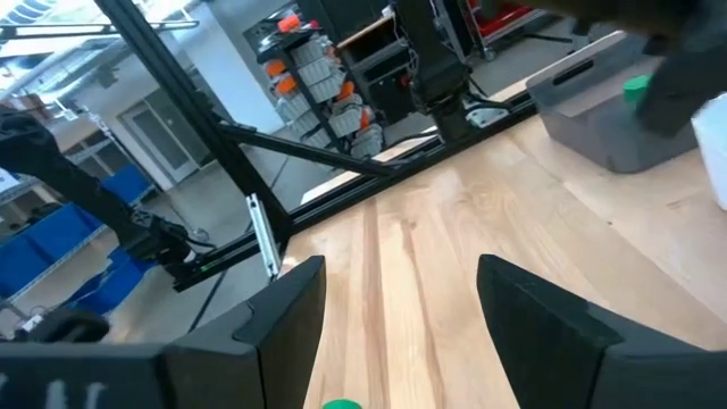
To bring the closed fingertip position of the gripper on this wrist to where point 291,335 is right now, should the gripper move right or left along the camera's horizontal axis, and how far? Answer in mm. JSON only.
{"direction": "left", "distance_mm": 25}

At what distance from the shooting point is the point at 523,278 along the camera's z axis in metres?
0.087

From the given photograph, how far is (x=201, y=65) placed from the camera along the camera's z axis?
4.663 m

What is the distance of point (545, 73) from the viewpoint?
499 millimetres

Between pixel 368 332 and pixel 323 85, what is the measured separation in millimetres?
2264

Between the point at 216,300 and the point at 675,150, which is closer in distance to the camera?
the point at 675,150

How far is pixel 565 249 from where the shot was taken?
336 mm

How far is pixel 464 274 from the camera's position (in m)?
0.377

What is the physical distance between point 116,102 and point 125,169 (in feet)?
3.933

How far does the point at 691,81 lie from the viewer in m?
0.151

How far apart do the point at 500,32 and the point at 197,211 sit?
3.771 metres

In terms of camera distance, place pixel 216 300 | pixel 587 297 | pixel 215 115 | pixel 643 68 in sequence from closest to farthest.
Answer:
pixel 587 297 → pixel 643 68 → pixel 215 115 → pixel 216 300

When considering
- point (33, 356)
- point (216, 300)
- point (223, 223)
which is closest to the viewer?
point (33, 356)

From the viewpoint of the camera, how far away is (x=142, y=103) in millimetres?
4130

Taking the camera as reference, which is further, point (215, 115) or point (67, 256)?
point (67, 256)

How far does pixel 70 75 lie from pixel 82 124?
94.5cm

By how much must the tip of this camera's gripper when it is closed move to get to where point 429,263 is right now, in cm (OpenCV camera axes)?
(6.4, 4.6, 31.0)

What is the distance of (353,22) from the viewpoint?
2862mm

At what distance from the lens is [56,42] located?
346.0 cm

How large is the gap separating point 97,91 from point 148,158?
835mm

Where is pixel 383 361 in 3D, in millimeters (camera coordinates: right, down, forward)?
(17, 144, 339)

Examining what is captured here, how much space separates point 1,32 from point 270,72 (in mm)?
2567

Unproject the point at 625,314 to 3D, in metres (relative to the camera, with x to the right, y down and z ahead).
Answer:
(0.188, 0.078, 0.262)

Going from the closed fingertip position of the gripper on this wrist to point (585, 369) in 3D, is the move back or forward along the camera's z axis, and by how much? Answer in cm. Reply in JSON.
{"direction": "back", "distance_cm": 4.8}

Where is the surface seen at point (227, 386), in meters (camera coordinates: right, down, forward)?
(-0.018, 0.023, 0.047)

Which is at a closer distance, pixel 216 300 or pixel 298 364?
pixel 298 364

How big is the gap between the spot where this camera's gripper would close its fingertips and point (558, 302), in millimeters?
46
